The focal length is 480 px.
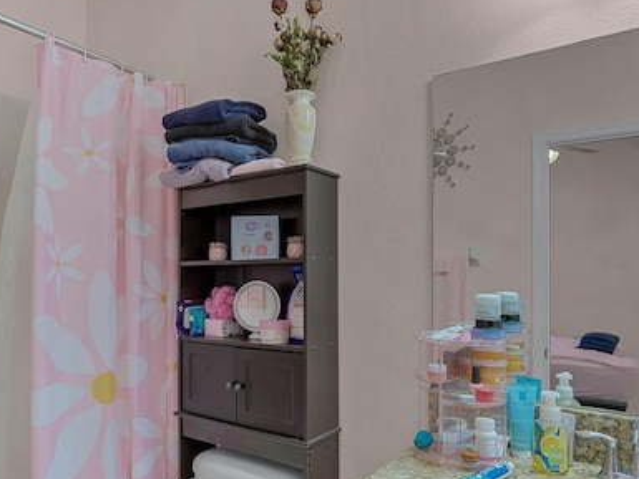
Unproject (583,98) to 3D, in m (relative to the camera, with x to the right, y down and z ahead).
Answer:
(0.62, -0.33, 1.20)

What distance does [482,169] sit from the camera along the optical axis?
1.30 m

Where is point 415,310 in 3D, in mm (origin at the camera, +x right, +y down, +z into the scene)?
(269, 206, 1360)

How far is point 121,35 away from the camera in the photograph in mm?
2214

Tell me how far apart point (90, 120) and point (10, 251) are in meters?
0.48

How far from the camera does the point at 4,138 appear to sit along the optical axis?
6.76 ft

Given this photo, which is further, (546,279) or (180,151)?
(180,151)

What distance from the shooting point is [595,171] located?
1168 millimetres

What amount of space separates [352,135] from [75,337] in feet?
3.45

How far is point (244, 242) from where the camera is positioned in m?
1.57

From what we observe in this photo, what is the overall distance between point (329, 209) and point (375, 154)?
8.3 inches

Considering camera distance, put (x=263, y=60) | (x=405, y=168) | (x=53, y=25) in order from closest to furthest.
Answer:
1. (x=405, y=168)
2. (x=263, y=60)
3. (x=53, y=25)

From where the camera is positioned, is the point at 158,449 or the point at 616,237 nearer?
the point at 616,237

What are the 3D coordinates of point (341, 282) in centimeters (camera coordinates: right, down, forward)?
(6, 14, 150)

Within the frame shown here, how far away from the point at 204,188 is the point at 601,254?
113 centimetres

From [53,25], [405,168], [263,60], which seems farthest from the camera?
[53,25]

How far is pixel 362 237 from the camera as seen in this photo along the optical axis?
4.83 ft

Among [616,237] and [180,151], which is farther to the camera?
[180,151]

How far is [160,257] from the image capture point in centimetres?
169

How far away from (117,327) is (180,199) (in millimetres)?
484

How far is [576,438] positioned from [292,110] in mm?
1136

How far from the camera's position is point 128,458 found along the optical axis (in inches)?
61.8

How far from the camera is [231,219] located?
1.67 m
